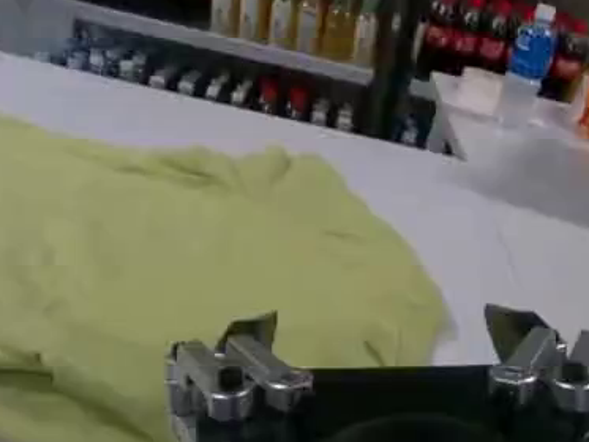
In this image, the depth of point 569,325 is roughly 377 mm.
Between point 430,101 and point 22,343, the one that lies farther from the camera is point 430,101.
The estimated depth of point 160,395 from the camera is 263 mm.
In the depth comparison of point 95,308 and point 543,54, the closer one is point 95,308.
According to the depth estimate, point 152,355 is 290 mm from the camera.
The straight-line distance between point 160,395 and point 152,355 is 32 mm.
